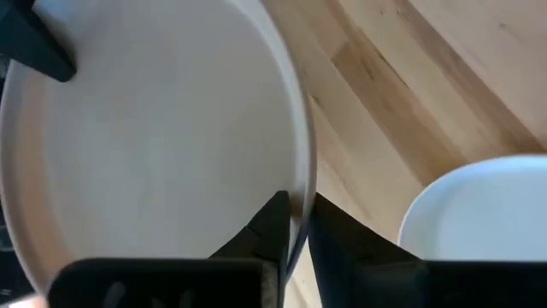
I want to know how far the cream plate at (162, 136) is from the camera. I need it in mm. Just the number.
148

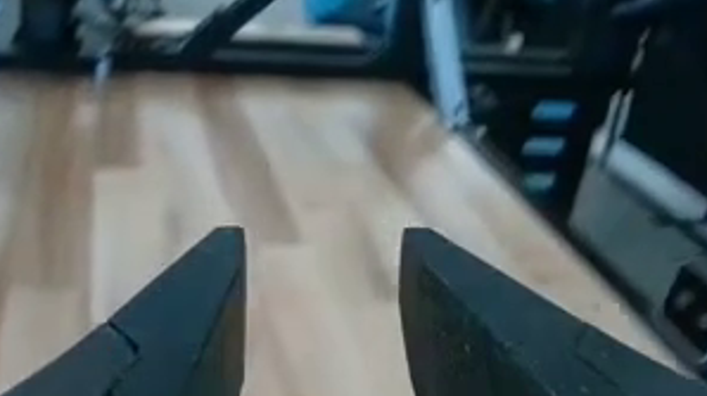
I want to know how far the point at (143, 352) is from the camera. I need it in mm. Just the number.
69

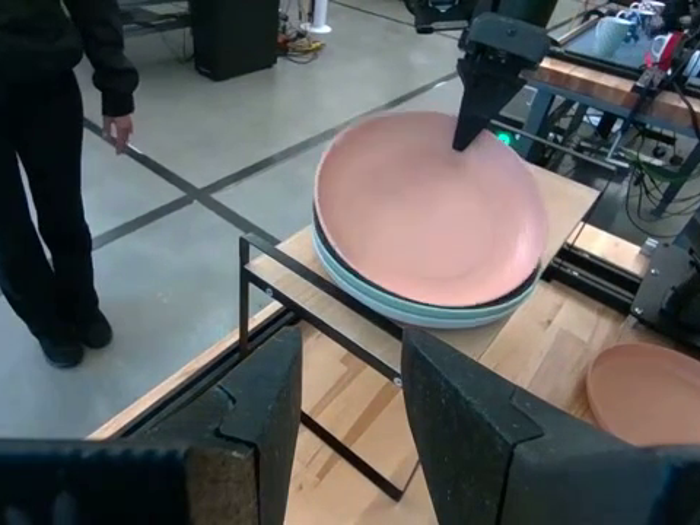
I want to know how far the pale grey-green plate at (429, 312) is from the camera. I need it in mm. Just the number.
347

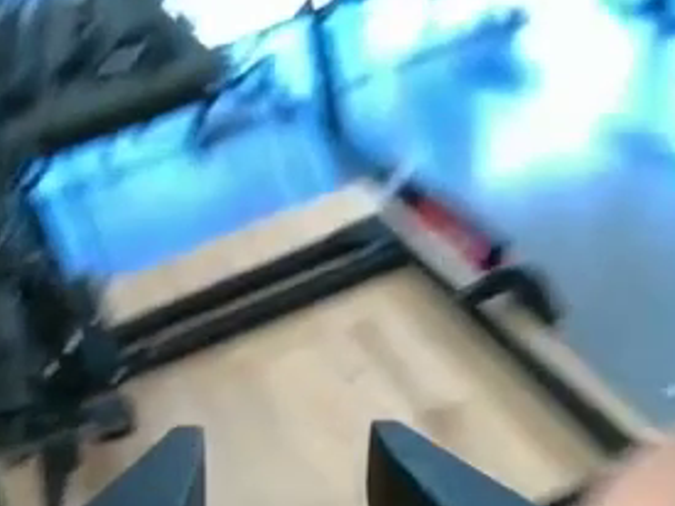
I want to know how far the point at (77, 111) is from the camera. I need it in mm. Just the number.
994

